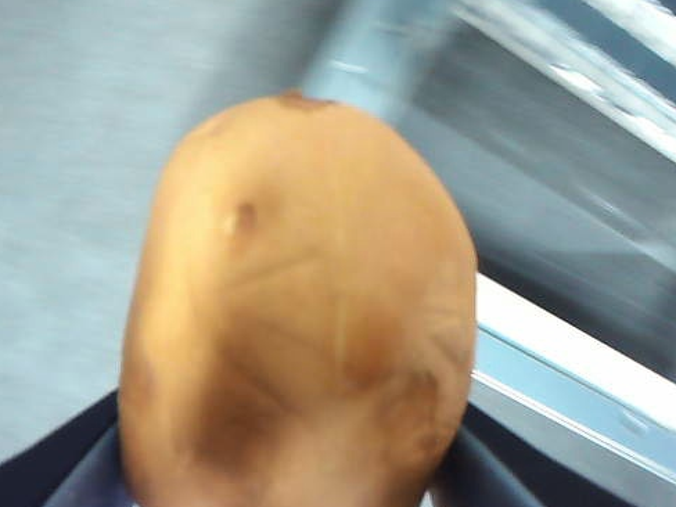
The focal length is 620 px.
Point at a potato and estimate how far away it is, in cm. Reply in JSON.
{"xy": [301, 385], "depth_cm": 8.7}
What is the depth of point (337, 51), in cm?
28.3
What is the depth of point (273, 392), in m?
0.087
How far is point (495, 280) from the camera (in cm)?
31.3
